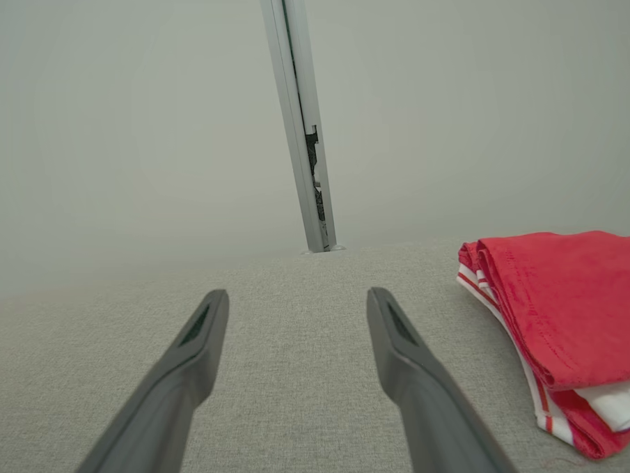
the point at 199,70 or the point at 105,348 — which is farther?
the point at 199,70

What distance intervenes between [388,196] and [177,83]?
457 mm

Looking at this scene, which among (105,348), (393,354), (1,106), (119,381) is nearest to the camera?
(393,354)

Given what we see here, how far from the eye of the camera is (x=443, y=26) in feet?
1.863

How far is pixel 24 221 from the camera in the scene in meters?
0.737

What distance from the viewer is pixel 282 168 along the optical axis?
2.227ft

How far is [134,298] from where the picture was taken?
0.436m

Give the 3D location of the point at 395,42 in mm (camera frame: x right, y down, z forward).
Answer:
(136, -327, 584)

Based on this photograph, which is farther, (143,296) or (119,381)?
(143,296)

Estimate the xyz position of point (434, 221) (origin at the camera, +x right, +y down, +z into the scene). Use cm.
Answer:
(23.9, -2.9, 70.9)

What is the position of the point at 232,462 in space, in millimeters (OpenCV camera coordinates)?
(-52, 141, 209)

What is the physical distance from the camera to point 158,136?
66.1 cm

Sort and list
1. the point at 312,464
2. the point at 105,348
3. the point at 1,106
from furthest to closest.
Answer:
the point at 1,106 → the point at 105,348 → the point at 312,464

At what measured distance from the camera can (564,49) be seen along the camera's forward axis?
0.562m

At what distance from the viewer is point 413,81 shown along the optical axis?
60.7 cm

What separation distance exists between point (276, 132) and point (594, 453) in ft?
1.985

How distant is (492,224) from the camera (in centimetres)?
69.2

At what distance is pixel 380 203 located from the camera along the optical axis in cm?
70.5

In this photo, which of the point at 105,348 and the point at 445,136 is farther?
the point at 445,136

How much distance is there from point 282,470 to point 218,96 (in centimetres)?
60.7

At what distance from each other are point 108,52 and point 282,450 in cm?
70.6

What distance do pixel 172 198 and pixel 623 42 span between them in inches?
32.93

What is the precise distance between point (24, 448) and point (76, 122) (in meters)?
0.614
